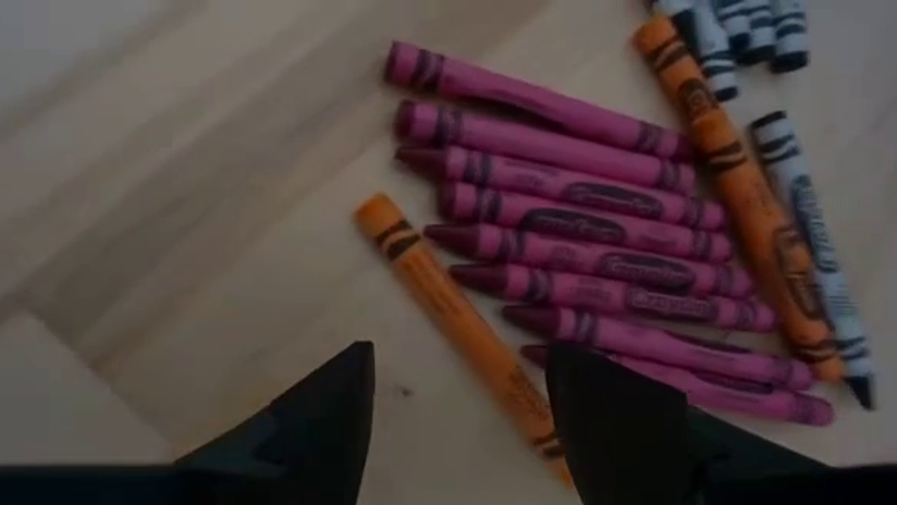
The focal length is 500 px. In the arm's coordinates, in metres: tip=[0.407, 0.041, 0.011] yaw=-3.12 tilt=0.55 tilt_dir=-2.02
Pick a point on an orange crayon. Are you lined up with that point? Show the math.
Orange crayon: pixel (777, 254)
Where the gripper would land: (451, 366)
Error right in the picture ≈ 0.094 m
Error up in the picture ≈ 0.030 m
Picture right, in the arm's axes = (cos(yaw), sin(yaw)) = (cos(-3.12), sin(-3.12)) = (-1.000, -0.022)
Picture up, in the arm's axes = (-sin(yaw), cos(yaw)) = (0.022, -1.000)
Move = error right × picture right + error up × picture up = 0.094 × (-1.000, -0.022) + 0.030 × (0.022, -1.000) = (-0.093, -0.032) m
Goal = tip + move = (0.407, 0.041) + (-0.093, -0.032) = (0.314, 0.009) m
Distance to move = √((-0.093)² + (-0.032)²) = 0.098 m
Lined up (within 0.02 m)? 0.098 ≥ 0.02, so no
